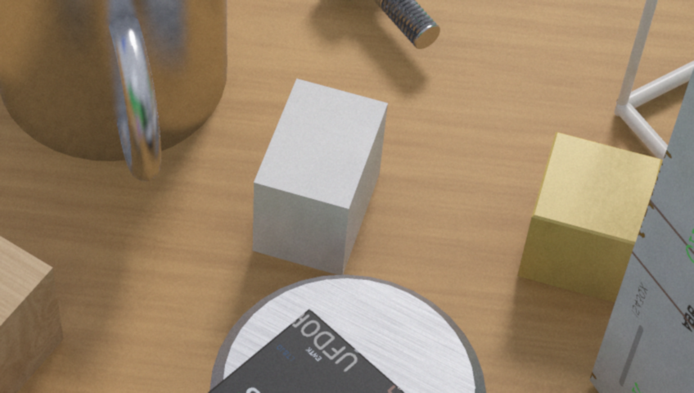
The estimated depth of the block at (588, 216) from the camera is 58.0 cm.
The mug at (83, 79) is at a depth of 59.1 cm.
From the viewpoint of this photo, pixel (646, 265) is 51.8 cm away.
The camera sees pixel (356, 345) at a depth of 55.0 cm.
